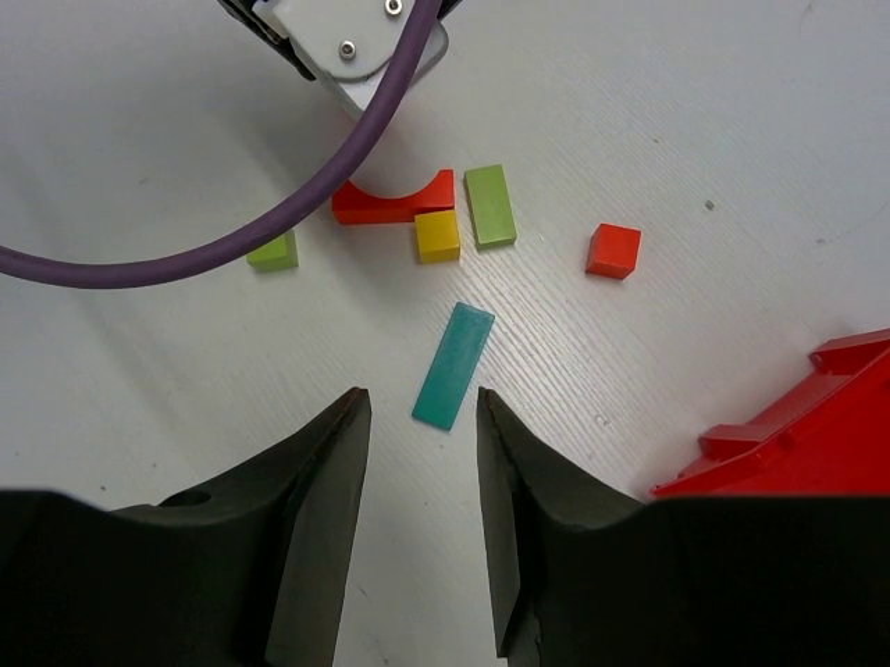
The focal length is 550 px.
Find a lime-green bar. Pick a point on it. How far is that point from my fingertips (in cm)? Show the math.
Where the fingertips would meet: at (422, 402), depth ≈ 14.9 cm
Lime-green bar: at (487, 184), depth ≈ 34.5 cm
Ahead = object depth - fingertip depth = 34.5 - 14.9 = 19.6 cm
Right of the fingertips ≈ 3.3 cm
Down from the fingertips ≈ -11.6 cm
Straight-line distance = sqrt(ahead^2 + right^2 + down^2) = sqrt(19.6^2 + 3.3^2 + (-11.6)^2) = 23.0 cm
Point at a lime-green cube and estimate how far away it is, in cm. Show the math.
Position in the image: (276, 256)
Edge pixels: (256, 270), (295, 247)
Apparent size = sqrt((295 - 256)^2 + (270 - 247)^2) = 45 px
Physical size ≈ 2.9 cm
Distance = focal length * physical size / apparent size = 550 * 2.9 / 45 = 35.4 cm
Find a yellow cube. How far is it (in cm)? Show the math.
Position in the image: (437, 228)
Edge pixels: (435, 213), (440, 261)
Apparent size = sqrt((440 - 435)^2 + (261 - 213)^2) = 48 px
Physical size ≈ 2.9 cm
Distance = focal length * physical size / apparent size = 550 * 2.9 / 48 = 33.2 cm
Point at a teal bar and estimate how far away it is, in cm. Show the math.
Position in the image: (465, 336)
Edge pixels: (430, 425), (476, 308)
Apparent size = sqrt((476 - 430)^2 + (425 - 308)^2) = 126 px
Physical size ≈ 7.6 cm
Distance = focal length * physical size / apparent size = 550 * 7.6 / 126 = 33.2 cm
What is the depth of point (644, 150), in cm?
35.8
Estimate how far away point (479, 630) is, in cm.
31.8
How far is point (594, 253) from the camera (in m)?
0.328
